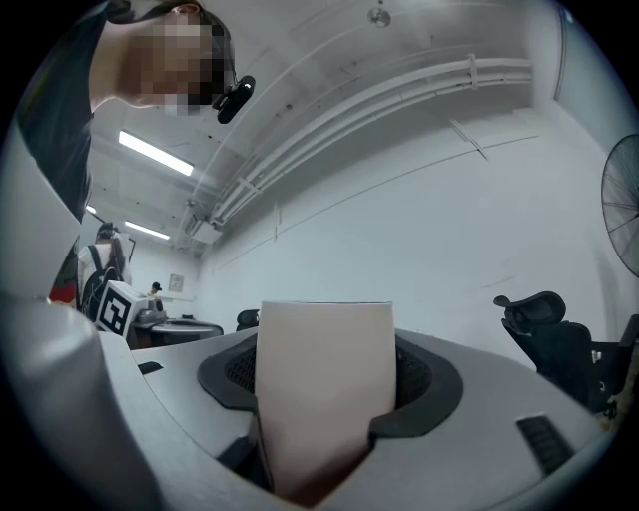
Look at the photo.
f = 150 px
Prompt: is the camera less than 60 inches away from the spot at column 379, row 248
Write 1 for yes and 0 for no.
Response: 1

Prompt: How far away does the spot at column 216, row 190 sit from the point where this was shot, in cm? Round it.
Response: 254 centimetres

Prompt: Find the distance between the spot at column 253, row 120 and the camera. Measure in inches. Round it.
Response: 65 inches

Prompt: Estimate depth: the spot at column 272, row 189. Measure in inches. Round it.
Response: 93 inches

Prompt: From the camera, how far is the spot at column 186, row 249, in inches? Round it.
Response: 148 inches

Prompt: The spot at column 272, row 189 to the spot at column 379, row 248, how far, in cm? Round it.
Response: 208 centimetres

